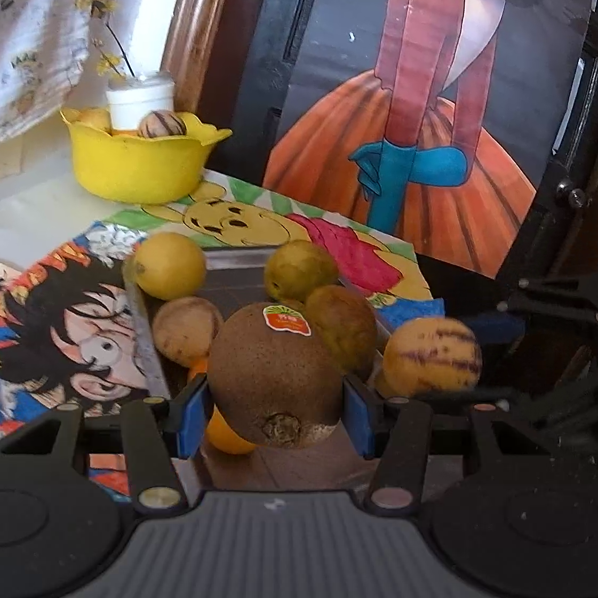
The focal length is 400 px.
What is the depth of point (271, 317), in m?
0.14
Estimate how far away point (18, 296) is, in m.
0.26
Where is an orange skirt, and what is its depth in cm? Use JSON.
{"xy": [466, 226], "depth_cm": 80.5}
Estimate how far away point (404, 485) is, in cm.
6.1
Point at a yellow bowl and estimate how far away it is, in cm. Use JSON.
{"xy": [119, 168], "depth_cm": 39.7}
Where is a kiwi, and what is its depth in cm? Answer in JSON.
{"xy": [277, 389], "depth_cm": 12.7}
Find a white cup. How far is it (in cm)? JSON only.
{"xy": [132, 98], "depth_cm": 38.3}
